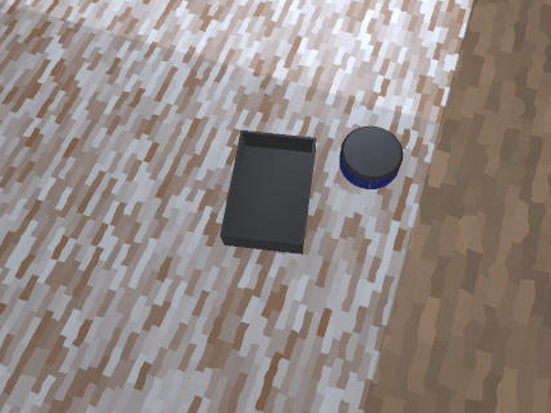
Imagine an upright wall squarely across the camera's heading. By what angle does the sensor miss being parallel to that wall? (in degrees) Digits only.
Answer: 66
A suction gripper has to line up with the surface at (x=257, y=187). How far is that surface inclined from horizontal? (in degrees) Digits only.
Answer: 0
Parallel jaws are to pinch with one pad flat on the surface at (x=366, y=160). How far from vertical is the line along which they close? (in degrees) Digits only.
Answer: 0
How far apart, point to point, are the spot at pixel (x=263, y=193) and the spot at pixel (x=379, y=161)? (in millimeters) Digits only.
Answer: 162
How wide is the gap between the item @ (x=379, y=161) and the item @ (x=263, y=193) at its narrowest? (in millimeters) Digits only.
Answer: 35
